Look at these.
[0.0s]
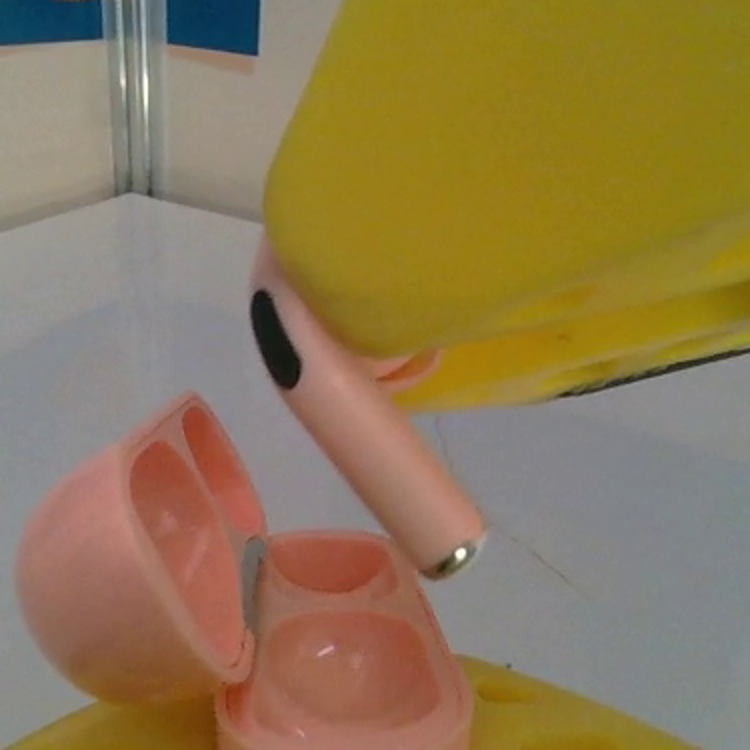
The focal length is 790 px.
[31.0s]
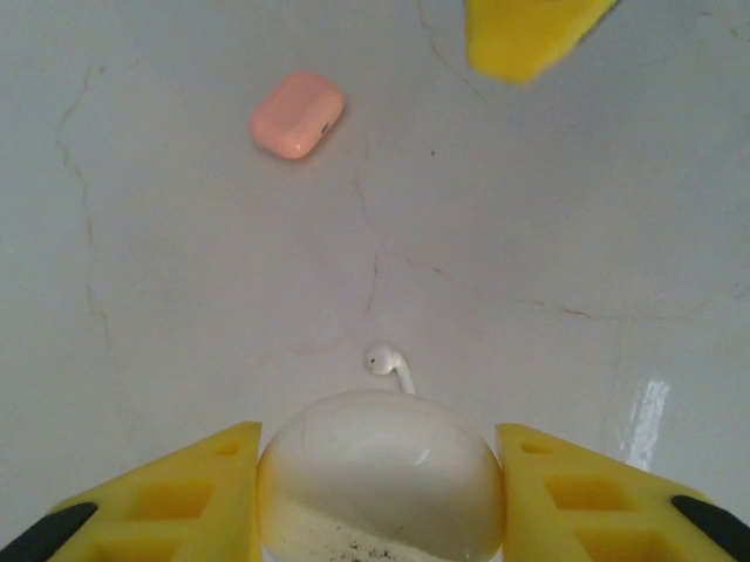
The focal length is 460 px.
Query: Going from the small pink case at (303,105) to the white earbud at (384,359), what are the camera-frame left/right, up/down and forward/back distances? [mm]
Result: 49 mm right, 148 mm down and 43 mm back
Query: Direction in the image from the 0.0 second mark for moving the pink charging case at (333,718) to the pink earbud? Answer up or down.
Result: up
